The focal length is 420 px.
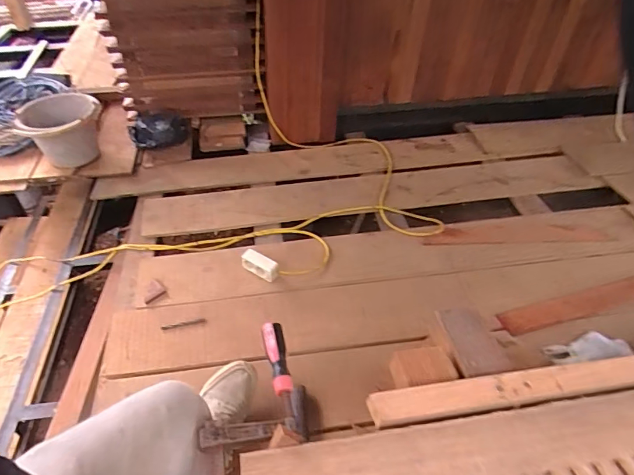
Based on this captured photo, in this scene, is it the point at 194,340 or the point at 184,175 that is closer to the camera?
the point at 194,340

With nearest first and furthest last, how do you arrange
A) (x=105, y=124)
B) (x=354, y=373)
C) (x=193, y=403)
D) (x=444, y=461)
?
1. (x=444, y=461)
2. (x=193, y=403)
3. (x=354, y=373)
4. (x=105, y=124)

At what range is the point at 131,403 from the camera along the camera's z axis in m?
0.461

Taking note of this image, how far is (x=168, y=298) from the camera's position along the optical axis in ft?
3.660

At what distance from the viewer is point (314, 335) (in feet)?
3.536

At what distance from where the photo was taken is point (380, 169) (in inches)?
62.50

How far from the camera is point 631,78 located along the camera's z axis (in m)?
1.819

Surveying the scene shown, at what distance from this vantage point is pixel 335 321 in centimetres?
110.1

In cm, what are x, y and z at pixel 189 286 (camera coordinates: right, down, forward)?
(-36.1, 13.7, 114.9)

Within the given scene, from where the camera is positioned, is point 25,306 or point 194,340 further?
point 25,306

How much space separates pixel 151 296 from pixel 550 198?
1.359m

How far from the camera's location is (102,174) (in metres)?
1.527

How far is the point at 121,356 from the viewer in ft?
3.294

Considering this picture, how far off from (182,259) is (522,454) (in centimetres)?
99.0

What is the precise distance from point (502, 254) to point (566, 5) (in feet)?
3.297

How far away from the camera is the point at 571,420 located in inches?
19.11

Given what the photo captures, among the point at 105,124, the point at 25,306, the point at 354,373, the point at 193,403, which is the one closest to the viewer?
the point at 193,403

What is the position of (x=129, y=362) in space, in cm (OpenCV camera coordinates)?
(-46.5, 30.9, 99.4)

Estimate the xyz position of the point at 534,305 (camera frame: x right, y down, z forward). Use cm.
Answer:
(57.0, 18.2, 116.9)

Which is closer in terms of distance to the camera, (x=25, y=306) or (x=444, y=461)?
(x=444, y=461)

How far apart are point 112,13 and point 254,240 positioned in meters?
0.945

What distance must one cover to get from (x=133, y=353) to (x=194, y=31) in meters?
1.115

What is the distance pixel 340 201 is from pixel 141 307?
728 mm
